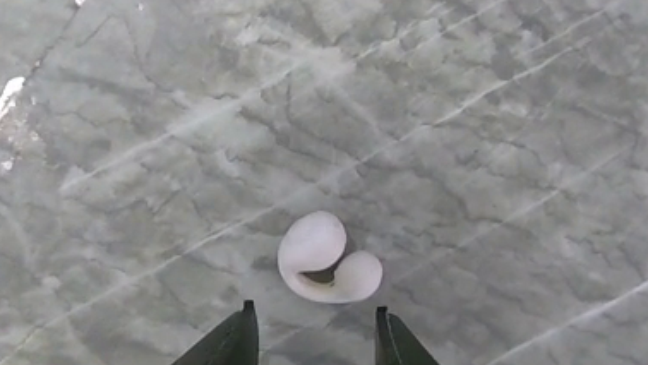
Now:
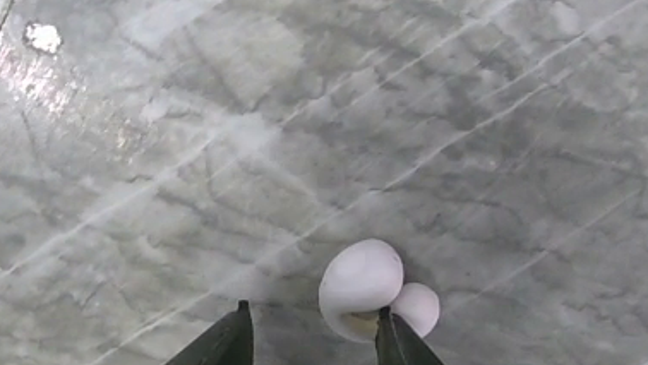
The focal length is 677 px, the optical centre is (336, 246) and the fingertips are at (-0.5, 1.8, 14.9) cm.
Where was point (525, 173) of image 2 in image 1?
[548, 121]
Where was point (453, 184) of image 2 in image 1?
[490, 125]
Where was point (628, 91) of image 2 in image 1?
[632, 60]
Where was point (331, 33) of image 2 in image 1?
out of view
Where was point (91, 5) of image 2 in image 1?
out of view
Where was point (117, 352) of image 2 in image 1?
[180, 259]
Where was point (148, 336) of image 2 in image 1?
[211, 245]
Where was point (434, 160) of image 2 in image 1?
[477, 103]
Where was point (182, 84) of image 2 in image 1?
[276, 15]
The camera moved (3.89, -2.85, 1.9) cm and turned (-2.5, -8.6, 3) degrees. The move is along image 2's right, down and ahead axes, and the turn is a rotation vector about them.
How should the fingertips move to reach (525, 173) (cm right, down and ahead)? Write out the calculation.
Same point in image 1: (548, 121)
Lens distortion: small
With the camera's turn undone = (548, 121) rotated by (2.5, 8.6, -3) degrees = (660, 67)
Shift in x = 660 - 525 = 135 px
Pixels from centre = 660 - 336 = 324 px
Depth = (focal length * move right - pixels from centre * move ahead) / shift = (677 * 3.89 - 324 * 1.9) / 135 = (2633.53 - 615.6) / 135 = 2017.93 / 135 = 14.9 cm
Right of the camera = (x - centre x) * depth / focal length = (525 - 336) * 14.9 / 677 = 4.2 cm
Down from the camera = (y - centre y) * depth / focal length = (173 - 246) * 14.9 / 677 = -1.6 cm
Offset = (right, down, depth) - fingertips = (4.2, -1.6, 14.9) - (-0.5, 1.8, 14.9) = (4.7, -3.4, 0.0) cm
Would the fingertips close on that exact spot? no
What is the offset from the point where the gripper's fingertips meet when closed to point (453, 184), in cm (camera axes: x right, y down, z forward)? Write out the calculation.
Same point in image 1: (490, 125)
Lens distortion: small
With the camera's turn undone = (490, 125) rotated by (2.5, 8.6, -3) degrees = (596, 77)
Shift in x = 596 - 453 = 143 px
Pixels from centre = 596 - 336 = 260 px
Depth = (focal length * move right - pixels from centre * move ahead) / shift = (677 * 3.89 - 260 * 1.9) / 143 = (2633.53 - 494) / 143 = 2139.53 / 143 = 15.0 cm
Right of the camera = (x - centre x) * depth / focal length = (453 - 336) * 15.0 / 677 = 2.6 cm
Down from the camera = (y - centre y) * depth / focal length = (184 - 246) * 15.0 / 677 = -1.4 cm
Offset = (right, down, depth) - fingertips = (2.6, -1.4, 15.0) - (-0.5, 1.8, 14.9) = (3.1, -3.2, 0.1) cm
Would the fingertips close on that exact spot? no
